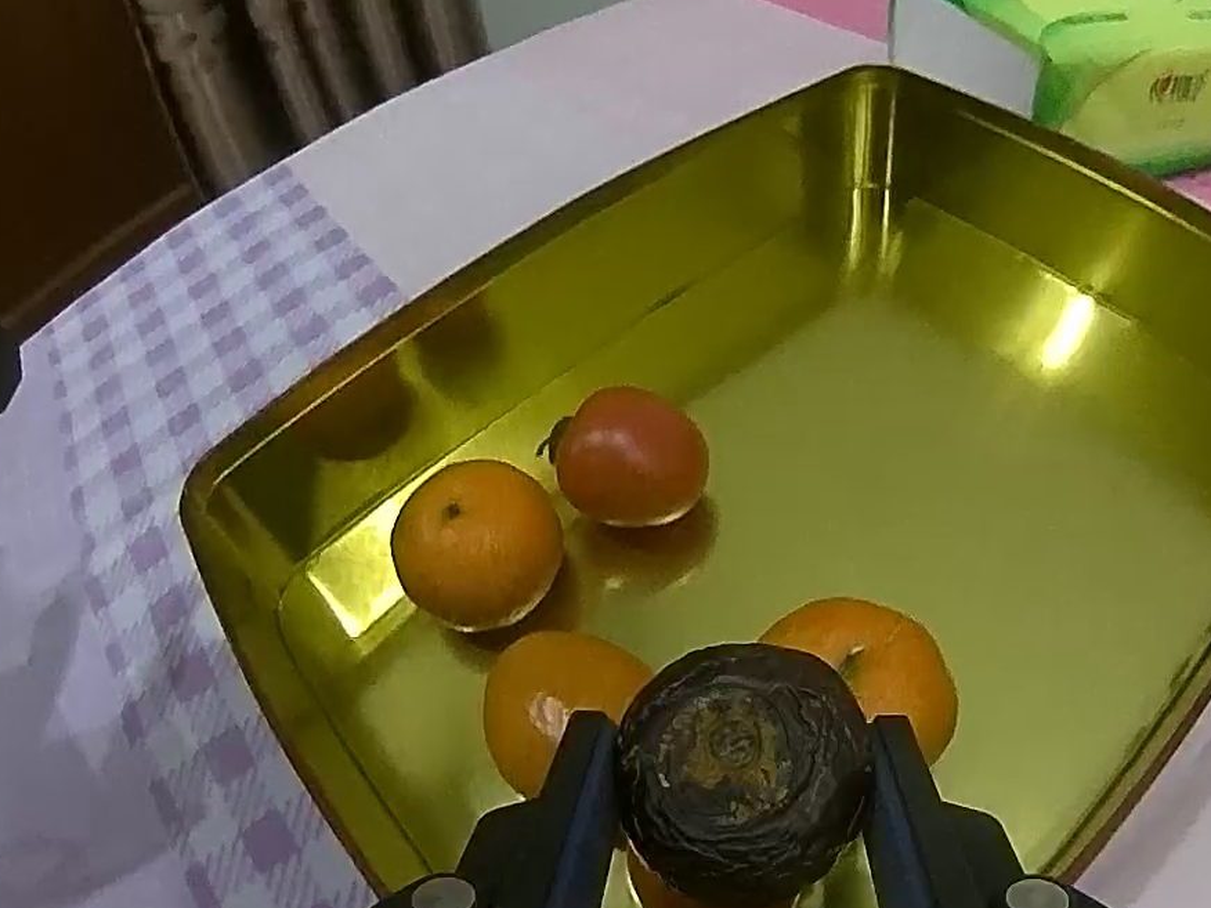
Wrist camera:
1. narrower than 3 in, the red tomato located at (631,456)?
yes
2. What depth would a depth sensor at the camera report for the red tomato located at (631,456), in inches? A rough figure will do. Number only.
7
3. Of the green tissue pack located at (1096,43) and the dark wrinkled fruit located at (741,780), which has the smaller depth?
dark wrinkled fruit
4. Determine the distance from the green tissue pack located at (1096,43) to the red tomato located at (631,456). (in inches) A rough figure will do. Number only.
8
